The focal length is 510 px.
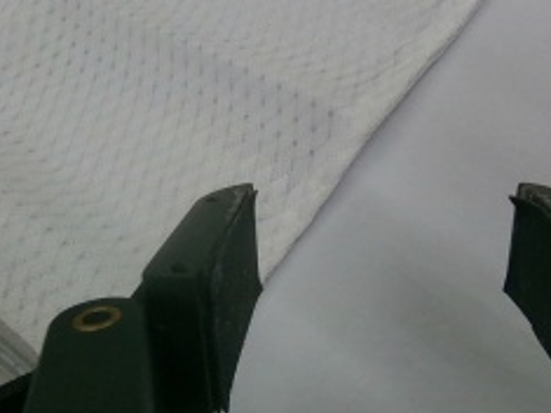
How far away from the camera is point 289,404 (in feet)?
0.425

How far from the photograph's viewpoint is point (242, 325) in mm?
88

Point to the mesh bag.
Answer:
(151,66)

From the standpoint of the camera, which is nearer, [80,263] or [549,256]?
[549,256]

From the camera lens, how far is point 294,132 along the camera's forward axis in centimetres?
16.5

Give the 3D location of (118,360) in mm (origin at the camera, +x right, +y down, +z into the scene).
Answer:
(-18, 18, 64)

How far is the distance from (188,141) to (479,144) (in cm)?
9.3

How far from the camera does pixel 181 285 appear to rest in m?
0.070

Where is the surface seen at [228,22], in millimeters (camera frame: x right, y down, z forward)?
(-17, -68, 194)

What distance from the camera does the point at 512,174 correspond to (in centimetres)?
14.2

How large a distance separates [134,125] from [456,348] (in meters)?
0.126

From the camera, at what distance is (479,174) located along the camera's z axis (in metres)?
0.144

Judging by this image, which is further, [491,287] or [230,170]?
[230,170]

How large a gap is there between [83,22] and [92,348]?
175 millimetres

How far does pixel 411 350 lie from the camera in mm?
128

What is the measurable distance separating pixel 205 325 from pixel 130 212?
0.101 metres

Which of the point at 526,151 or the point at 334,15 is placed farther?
the point at 334,15

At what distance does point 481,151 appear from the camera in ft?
0.484
